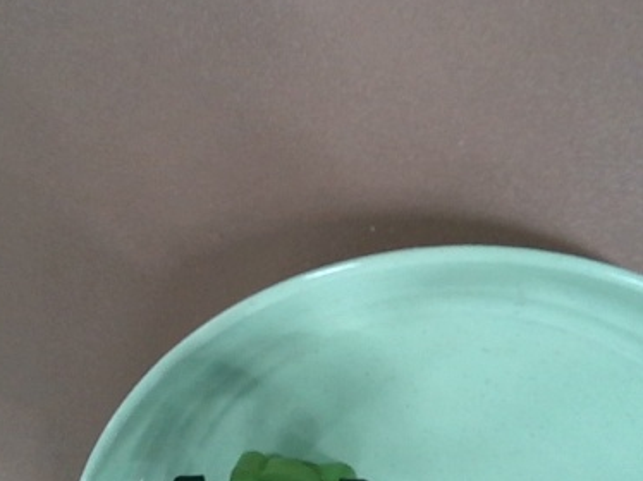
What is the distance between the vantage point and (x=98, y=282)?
0.175 meters

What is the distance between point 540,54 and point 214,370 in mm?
105

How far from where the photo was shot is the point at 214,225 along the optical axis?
0.169 meters

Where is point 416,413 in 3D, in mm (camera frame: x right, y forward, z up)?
(24, 167, -44)

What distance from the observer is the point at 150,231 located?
0.171 metres

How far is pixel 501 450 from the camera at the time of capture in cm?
16.6

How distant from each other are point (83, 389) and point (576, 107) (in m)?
0.145

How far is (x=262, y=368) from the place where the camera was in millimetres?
165

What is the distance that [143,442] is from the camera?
158mm

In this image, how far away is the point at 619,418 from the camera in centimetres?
16.0

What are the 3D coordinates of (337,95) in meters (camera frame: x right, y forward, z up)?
(0.004, 0.160, 0.034)

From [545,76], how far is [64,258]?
0.128m

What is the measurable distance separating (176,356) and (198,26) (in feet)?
0.257

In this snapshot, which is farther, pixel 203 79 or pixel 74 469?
pixel 74 469

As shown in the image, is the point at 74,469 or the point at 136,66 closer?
the point at 136,66

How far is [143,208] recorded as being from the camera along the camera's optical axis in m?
0.170

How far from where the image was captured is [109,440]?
0.150 metres

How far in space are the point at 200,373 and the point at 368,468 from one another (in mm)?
52

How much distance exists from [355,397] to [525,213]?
0.202 feet

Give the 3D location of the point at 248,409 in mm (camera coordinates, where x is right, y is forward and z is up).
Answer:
(-19, 170, -44)
